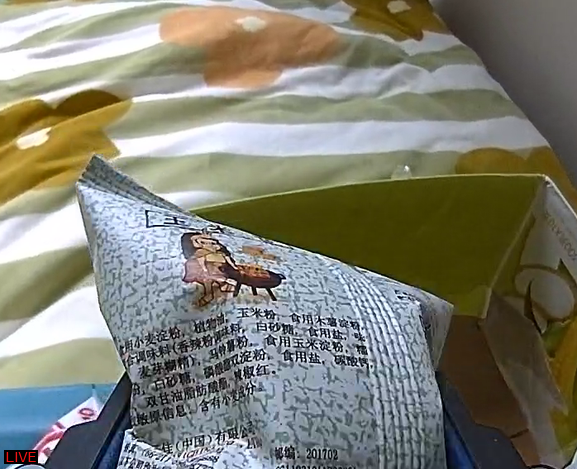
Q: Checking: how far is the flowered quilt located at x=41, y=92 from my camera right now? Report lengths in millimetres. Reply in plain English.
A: Measured from the camera, the flowered quilt located at x=41, y=92 is 672 millimetres away.
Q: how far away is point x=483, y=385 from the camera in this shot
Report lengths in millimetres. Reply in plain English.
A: Seen from the camera, point x=483, y=385 lies at a depth of 310 millimetres.
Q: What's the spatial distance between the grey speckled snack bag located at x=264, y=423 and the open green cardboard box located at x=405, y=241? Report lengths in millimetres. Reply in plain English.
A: The estimated distance from the open green cardboard box located at x=405, y=241 to the grey speckled snack bag located at x=264, y=423 is 211 millimetres.
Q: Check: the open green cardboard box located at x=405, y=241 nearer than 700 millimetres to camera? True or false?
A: true
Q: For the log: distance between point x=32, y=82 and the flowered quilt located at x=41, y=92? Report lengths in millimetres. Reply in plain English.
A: A straight line from point x=32, y=82 to the flowered quilt located at x=41, y=92 would be 31 millimetres long.
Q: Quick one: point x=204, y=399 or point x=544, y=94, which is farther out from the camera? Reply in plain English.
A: Of point x=544, y=94 and point x=204, y=399, the camera is farther from point x=544, y=94.
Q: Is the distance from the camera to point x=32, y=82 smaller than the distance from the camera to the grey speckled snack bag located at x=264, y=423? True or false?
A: false
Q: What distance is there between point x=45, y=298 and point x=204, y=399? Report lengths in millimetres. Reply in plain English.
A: In the real scene, point x=45, y=298 and point x=204, y=399 are separated by 478 millimetres, point to point.
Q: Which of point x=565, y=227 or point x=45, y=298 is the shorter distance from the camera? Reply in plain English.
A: Looking at point x=565, y=227 and point x=45, y=298, the camera sits closer to point x=565, y=227.
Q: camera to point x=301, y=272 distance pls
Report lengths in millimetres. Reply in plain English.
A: Point x=301, y=272 sits 105 millimetres from the camera.
